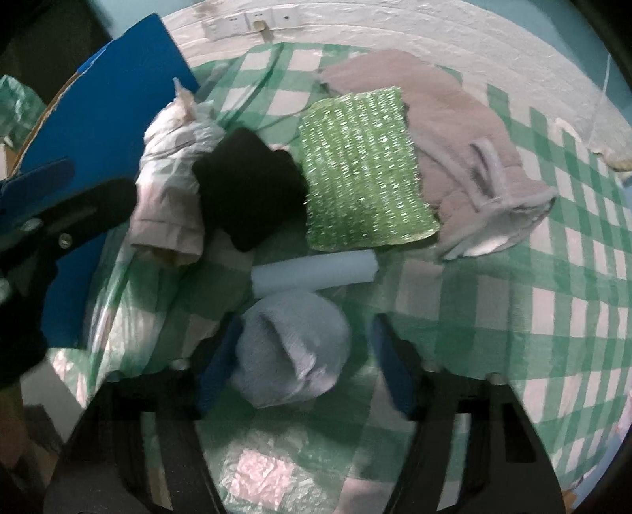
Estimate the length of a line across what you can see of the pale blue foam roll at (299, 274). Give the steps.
Physical size ≈ 6.8 cm
Edge pixels: (251, 281), (378, 264)
Size in the image = √((378 − 251)² + (281 − 264)²) = 128 px
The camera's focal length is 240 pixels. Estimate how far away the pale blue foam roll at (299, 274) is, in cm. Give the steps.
Distance from the camera = focal length × physical size / size in the image = 240 × 6.8 / 128 = 12.8 cm
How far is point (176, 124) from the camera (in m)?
0.117
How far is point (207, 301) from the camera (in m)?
0.138
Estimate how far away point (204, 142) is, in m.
0.127
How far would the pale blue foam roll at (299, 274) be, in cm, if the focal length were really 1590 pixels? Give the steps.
Distance from the camera = focal length × physical size / size in the image = 1590 × 6.8 / 128 = 84.5 cm
